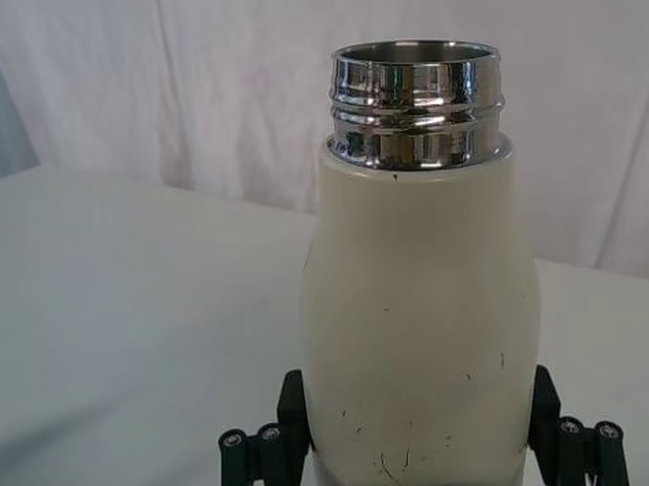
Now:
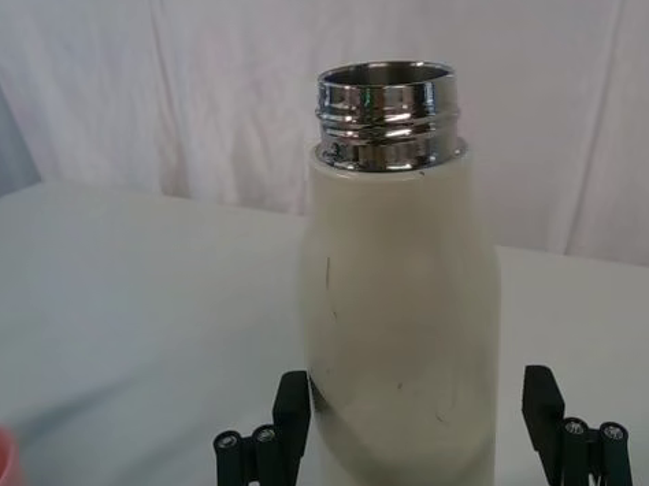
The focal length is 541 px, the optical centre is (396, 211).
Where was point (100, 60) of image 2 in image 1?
[101, 39]
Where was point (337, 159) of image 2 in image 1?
moved
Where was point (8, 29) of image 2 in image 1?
[5, 2]
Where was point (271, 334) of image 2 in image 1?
[274, 351]
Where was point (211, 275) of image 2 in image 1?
[211, 278]
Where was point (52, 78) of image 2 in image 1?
[51, 56]
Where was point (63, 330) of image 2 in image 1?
[46, 336]
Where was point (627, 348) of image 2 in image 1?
out of view
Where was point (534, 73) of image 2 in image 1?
[572, 69]
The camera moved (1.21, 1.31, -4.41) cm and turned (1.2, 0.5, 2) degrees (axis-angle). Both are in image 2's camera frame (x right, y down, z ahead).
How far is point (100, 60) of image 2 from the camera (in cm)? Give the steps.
In image 1: (101, 39)
Lens distortion: small
With the camera's turn undone = (101, 39) rotated by (-1.2, -0.5, -2) degrees = (91, 61)
Disparity in x = 91 - 100 = -9 px, too small to triangulate
Depth ≈ 74.1 cm
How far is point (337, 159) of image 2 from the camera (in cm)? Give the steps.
In image 1: it moved, so can't triangulate
Depth ≈ 13.9 cm
